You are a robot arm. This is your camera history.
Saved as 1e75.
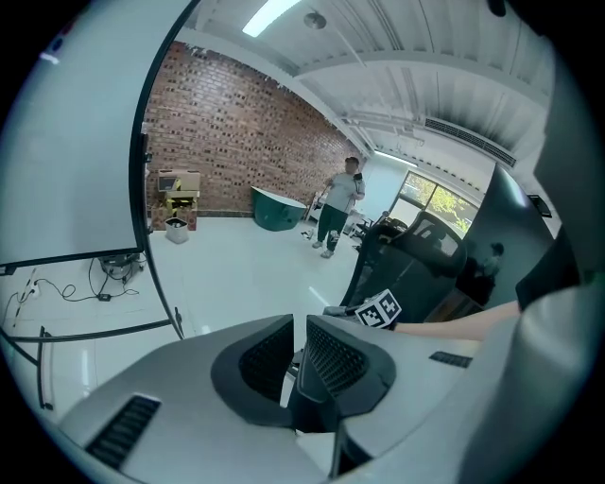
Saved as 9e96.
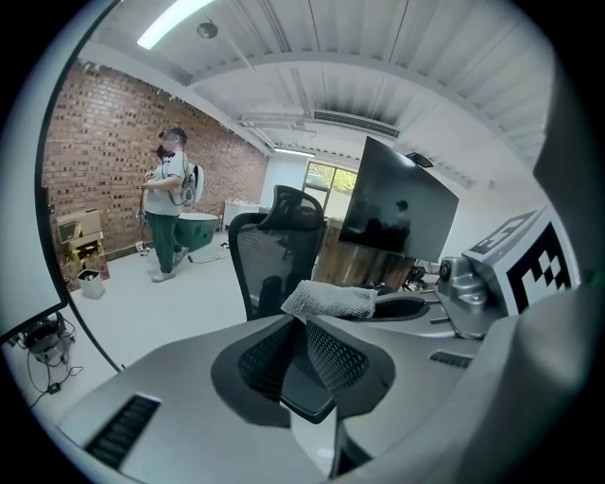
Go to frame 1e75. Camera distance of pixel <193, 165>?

The depth is 5.3 feet.

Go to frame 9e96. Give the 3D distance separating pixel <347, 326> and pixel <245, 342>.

Somewhere around 0.2 feet.

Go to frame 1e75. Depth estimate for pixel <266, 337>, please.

Around 0.2 feet.

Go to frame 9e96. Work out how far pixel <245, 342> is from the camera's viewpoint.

Around 0.2 feet.

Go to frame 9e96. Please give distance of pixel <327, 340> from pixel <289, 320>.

About 0.1 feet apart.

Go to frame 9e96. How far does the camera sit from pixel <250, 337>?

Around 0.2 feet.

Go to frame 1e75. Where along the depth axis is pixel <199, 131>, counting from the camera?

Depth: 4.8 feet.

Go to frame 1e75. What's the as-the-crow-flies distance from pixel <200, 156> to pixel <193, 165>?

Just about 0.6 feet.

